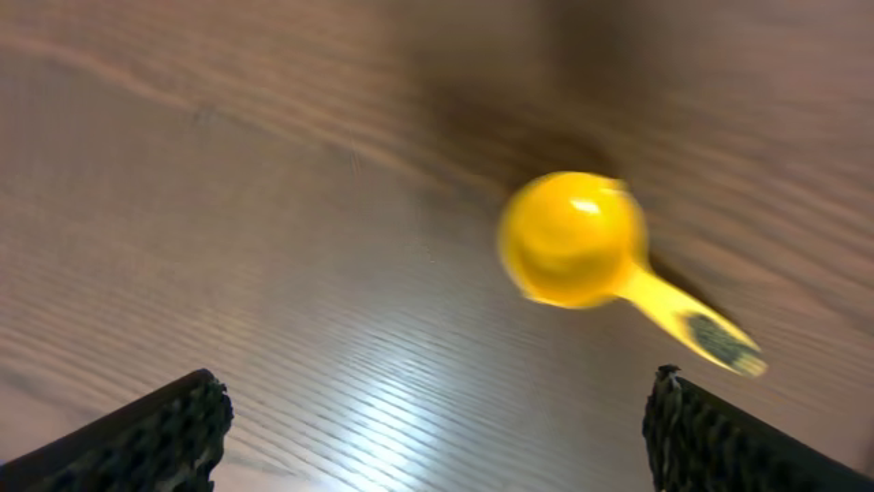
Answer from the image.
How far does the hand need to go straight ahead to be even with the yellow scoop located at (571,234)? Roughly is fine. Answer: ~12 centimetres
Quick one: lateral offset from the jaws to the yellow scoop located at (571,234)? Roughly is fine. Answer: Right by 6 centimetres
